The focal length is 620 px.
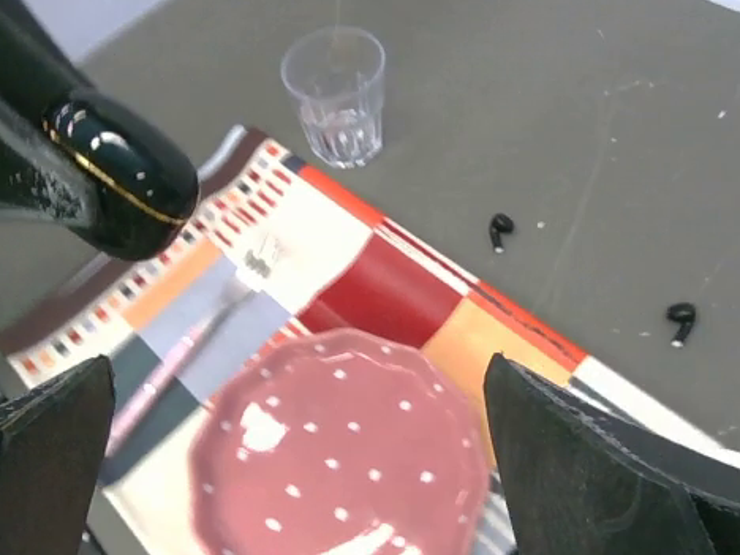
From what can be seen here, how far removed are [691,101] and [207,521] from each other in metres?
0.515

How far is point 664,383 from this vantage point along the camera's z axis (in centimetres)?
43.2

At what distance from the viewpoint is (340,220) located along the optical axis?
0.515m

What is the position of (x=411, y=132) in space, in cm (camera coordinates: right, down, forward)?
(3.7, -13.2, 56.9)

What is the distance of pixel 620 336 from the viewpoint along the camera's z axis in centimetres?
45.2

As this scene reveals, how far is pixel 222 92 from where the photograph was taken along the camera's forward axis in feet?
2.050

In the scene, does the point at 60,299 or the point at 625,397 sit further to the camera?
the point at 60,299

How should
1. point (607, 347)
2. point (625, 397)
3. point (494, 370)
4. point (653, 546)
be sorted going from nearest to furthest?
point (653, 546)
point (494, 370)
point (625, 397)
point (607, 347)

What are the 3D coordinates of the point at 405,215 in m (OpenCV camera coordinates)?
(0.029, -0.051, 0.523)

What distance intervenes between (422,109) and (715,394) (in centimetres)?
33.2

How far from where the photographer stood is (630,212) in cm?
50.3

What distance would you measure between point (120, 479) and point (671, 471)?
42.3cm

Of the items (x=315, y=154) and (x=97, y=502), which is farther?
(x=315, y=154)

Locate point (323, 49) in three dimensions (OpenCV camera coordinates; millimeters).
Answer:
(-40, -193, 525)

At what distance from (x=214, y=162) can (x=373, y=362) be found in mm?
259

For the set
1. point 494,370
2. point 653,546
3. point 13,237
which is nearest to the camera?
point 653,546

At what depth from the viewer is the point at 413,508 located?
39.4 centimetres

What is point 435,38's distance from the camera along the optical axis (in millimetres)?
630

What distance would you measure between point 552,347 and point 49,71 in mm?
355

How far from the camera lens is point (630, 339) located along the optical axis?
450 millimetres

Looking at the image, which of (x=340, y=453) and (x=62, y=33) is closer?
(x=340, y=453)

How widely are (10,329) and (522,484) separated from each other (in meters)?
0.505

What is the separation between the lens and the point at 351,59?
1.743 feet
